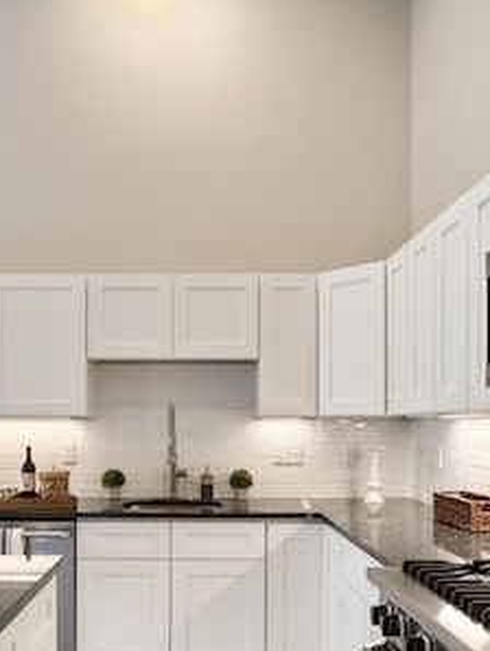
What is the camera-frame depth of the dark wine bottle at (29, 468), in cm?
391.2
